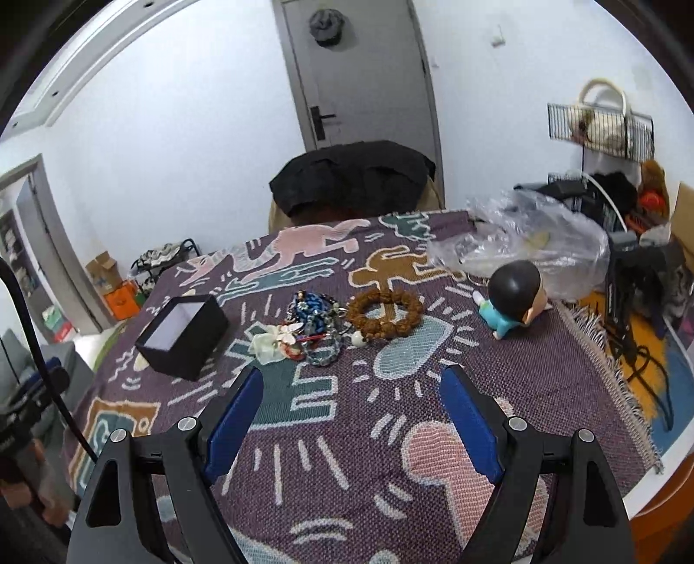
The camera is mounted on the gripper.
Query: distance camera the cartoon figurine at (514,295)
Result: 22.7 centimeters
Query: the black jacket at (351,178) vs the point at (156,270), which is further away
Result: the point at (156,270)
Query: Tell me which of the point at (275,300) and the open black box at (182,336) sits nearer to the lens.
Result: the open black box at (182,336)
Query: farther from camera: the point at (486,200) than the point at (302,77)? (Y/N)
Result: N
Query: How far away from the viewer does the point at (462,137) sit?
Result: 119.9 centimeters
